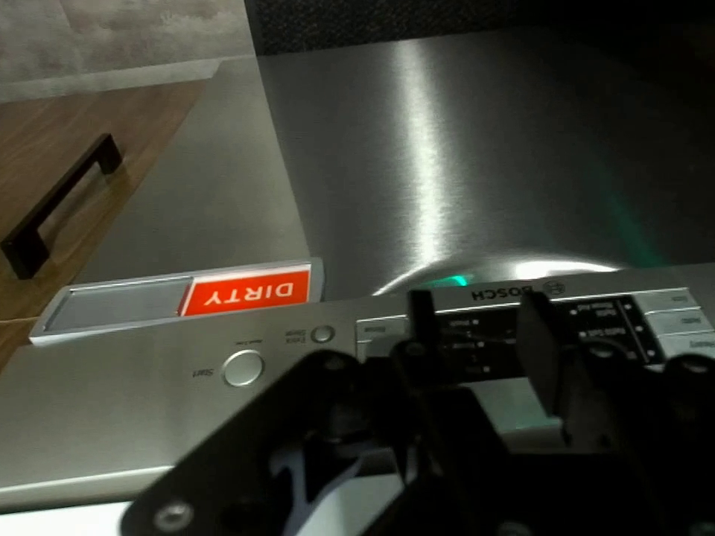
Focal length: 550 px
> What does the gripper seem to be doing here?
It seems to be reaching toward the control panel of an appliance, perhaps to operate it.
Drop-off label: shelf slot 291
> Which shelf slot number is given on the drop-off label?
Slot 291
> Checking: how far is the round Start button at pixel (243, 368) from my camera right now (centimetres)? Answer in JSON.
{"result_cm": 28.6}
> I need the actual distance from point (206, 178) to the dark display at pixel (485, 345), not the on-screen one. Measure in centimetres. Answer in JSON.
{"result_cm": 33.4}
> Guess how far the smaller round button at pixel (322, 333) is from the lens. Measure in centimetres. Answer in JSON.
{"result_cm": 29.6}
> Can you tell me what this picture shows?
It shows a black gripper in front of a stainless steel Bosch appliance with buttons, a dark panel and a red sign reading DIRTY, all seen upside down.
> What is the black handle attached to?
The black handle is on a brown wood-look cabinet front next to the steel appliance.
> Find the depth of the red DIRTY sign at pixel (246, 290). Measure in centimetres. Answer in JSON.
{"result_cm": 34.8}
